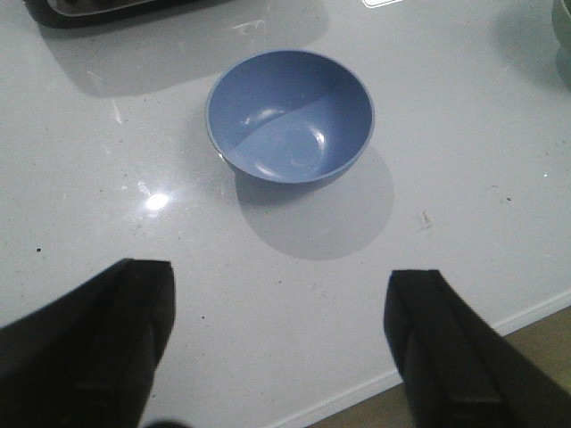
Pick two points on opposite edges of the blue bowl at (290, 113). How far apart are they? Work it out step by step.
Actual span ≈ 13.2 cm
Edge pixels: (206, 116), (373, 116)
Span in pixels = 373 − 206 = 167 px
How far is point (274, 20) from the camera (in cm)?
48.3
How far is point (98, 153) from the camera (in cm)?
39.3
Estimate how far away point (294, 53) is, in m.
0.383
